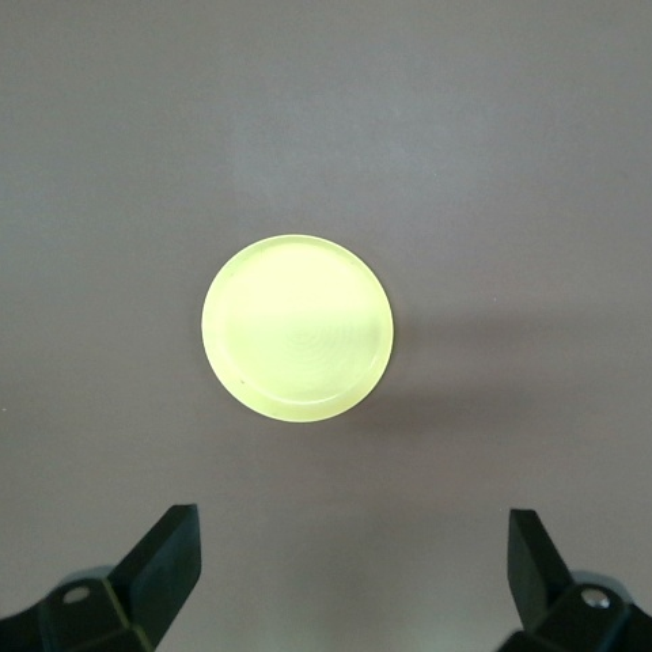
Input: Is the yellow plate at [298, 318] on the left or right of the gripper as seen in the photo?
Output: left
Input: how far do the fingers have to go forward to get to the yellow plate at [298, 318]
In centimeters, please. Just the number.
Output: 36.5
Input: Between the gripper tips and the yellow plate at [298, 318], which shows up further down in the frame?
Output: the gripper tips
